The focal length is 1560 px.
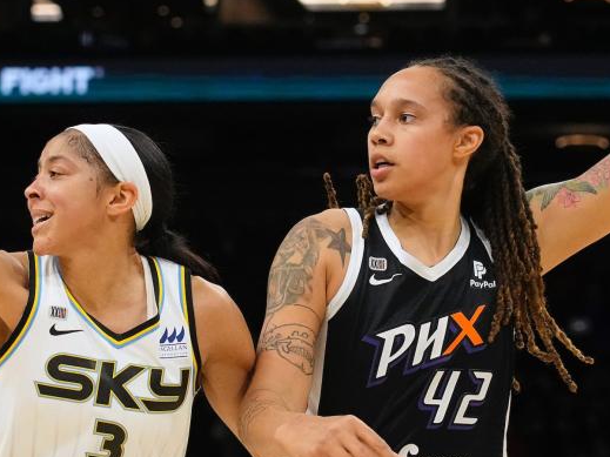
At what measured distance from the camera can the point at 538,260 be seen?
4.23m

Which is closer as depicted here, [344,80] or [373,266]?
[373,266]

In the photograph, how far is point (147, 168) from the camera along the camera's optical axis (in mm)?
4252

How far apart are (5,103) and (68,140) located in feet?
50.0

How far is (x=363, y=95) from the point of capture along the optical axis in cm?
1867

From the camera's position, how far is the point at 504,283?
415 centimetres

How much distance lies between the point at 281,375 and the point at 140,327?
436mm

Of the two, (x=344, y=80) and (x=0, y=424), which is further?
(x=344, y=80)

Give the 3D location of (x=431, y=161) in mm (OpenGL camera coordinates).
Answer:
(334, 176, -4114)

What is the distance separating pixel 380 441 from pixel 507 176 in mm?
1235

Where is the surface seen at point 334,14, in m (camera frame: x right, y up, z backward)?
(0.46, 3.33, -24.37)

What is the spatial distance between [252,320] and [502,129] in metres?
18.7

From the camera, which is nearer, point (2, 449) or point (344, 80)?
point (2, 449)

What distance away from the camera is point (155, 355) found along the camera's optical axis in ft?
13.2

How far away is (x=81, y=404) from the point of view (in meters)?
3.92

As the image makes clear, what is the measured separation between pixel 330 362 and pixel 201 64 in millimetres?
15379

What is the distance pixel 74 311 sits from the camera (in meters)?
4.03

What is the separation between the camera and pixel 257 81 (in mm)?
19040

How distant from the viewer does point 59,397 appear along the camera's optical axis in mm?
3906

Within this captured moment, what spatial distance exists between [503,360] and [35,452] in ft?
4.02

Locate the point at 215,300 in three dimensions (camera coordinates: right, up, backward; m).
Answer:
(-0.24, -0.19, -4.24)
